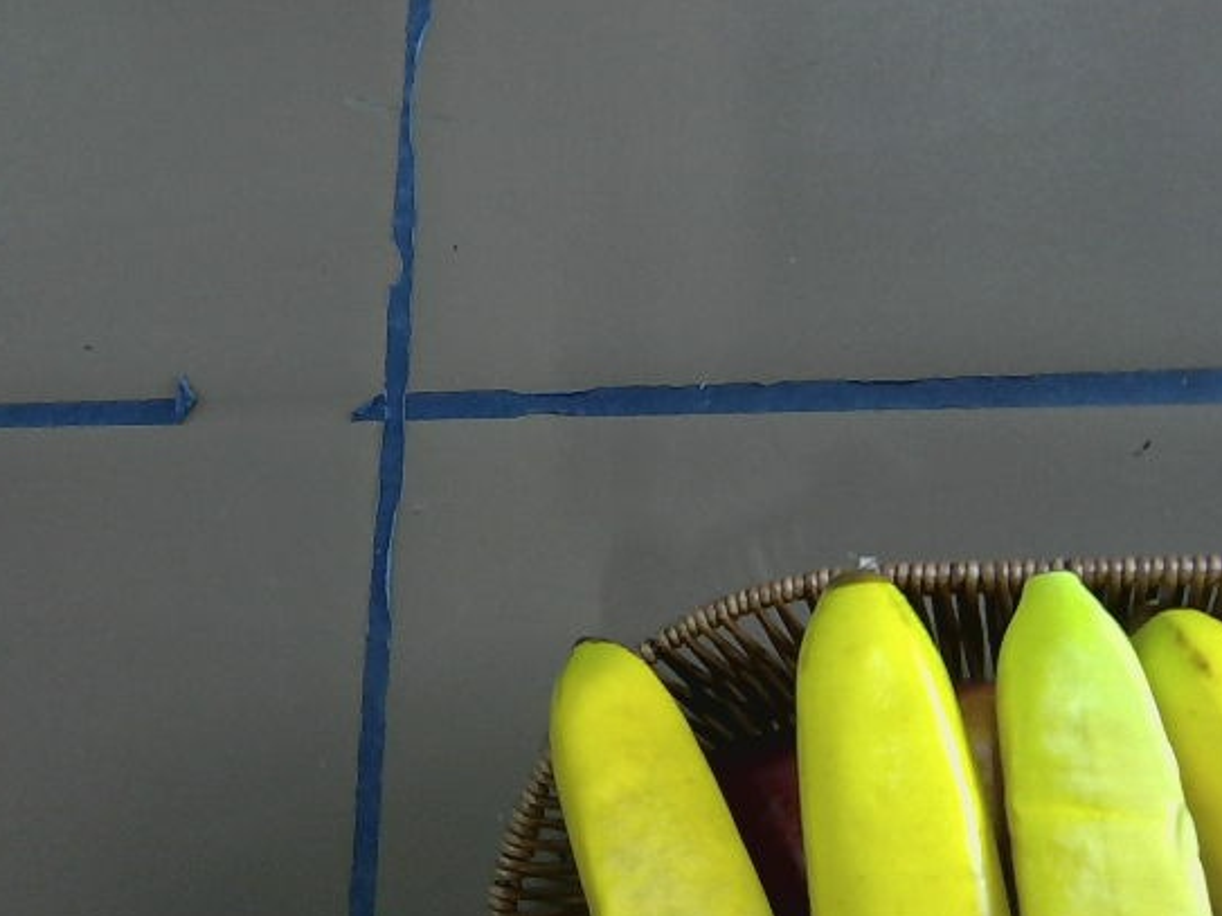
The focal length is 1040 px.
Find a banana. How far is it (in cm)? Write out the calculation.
Pixel: (903, 867)
Endpoints: (801, 808), (977, 781)
Apparent size = sqrt((977 - 801)^2 + (808 - 781)^2) = 178 px
Real size: about 3.7 cm
Depth = focal length * real size / apparent size = 1040 * 3.7 / 178 = 21.6 cm
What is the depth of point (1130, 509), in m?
0.296
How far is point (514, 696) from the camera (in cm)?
34.6
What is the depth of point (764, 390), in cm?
33.2
